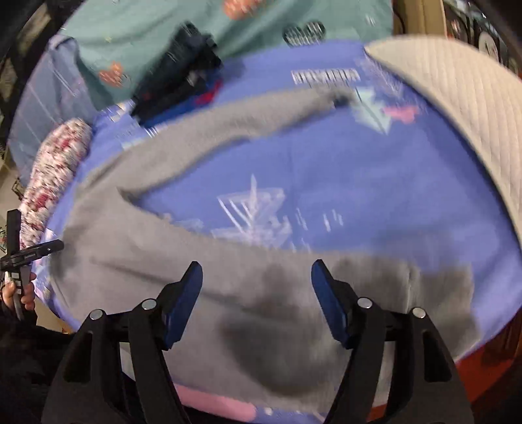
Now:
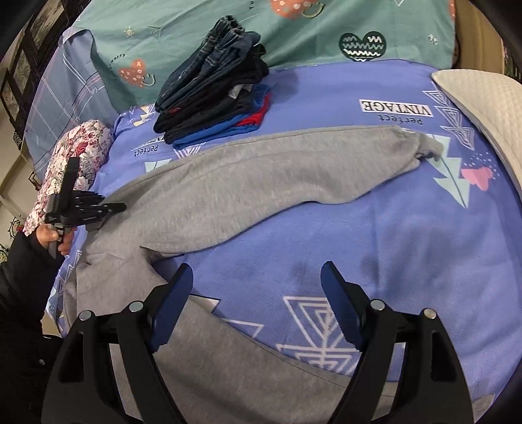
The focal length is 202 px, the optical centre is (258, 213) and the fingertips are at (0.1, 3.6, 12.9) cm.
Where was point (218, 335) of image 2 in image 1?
[168, 235]
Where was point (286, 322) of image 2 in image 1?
[219, 214]
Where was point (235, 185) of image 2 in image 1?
[188, 139]
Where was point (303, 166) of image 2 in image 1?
[236, 116]
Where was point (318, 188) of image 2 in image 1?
[247, 129]
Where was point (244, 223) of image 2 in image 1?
[194, 160]
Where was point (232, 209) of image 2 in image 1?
[185, 154]
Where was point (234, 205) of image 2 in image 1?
[187, 151]
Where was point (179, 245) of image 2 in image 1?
[147, 184]
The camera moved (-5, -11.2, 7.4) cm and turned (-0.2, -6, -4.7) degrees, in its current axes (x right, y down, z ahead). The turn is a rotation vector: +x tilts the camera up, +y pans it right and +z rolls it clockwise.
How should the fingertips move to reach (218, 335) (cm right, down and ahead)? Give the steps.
In image 1: (168, 235)
Lens distortion: too large to triangulate
Depth ≈ 18.3 cm
Right of the camera ≈ -4.3 cm
Down from the camera ≈ 13.1 cm
From the fingertips = (right, down, depth) - fingertips = (-4.3, 13.1, 18.3) - (0.1, 3.6, 12.9) = (-4.4, 9.5, 5.4) cm
Would closing now pinch that exact spot? no
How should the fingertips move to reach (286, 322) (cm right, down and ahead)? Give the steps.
In image 1: (219, 214)
Lens distortion: too large to triangulate
Depth ≈ 18.4 cm
Right of the camera ≈ 2.9 cm
Down from the camera ≈ 11.3 cm
From the fingertips = (right, down, depth) - fingertips = (2.9, 11.3, 18.4) - (0.1, 3.6, 12.9) = (2.8, 7.7, 5.5) cm
Would closing now pinch that exact spot? no
